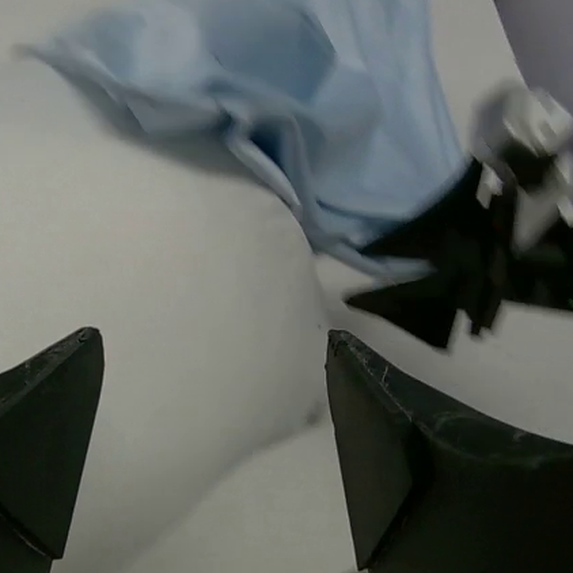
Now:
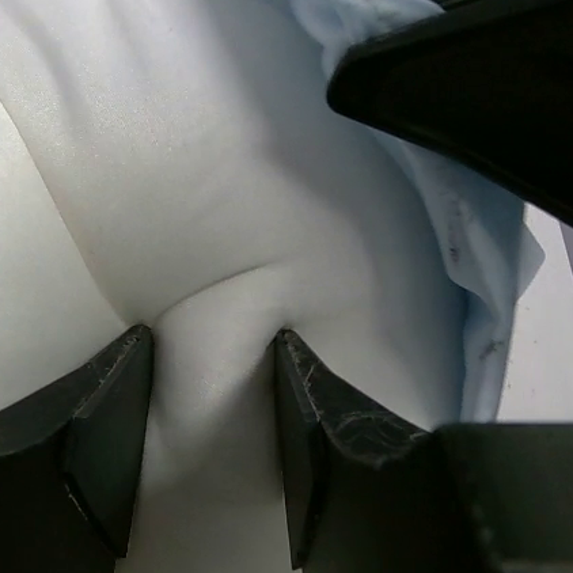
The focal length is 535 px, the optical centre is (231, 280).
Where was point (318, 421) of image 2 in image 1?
on the gripper
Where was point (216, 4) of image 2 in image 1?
[118, 137]
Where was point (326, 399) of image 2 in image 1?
on the gripper
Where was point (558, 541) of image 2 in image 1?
on the gripper
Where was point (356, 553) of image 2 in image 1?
on the gripper
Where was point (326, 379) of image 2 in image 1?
on the gripper
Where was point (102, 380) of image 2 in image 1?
on the gripper
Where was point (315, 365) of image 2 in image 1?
on the gripper
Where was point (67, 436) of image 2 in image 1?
on the gripper
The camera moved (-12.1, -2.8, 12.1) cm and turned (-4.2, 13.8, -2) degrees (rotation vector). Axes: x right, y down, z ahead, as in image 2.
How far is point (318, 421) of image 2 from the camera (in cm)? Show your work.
In image 1: it moves with the camera, so can't triangulate
Depth by eye: about 8.2 cm
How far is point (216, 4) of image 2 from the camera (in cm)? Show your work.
In image 1: (118, 137)
Lens distortion: small
Without the rotation = (118, 137) rotated by (4.2, -13.8, 2) degrees = (-25, 73)
Parallax in x = -25 - 216 = -241 px
Pixels from centre = -25 - 231 = -256 px
Depth = (focal length * move right - pixels from centre * move ahead) / parallax = (535 * (-12.1) - (-256) * 12.1) / (-241) = (-6473.5 - (-3097.6)) / (-241) = -3375.9 / (-241) = 14.0 cm
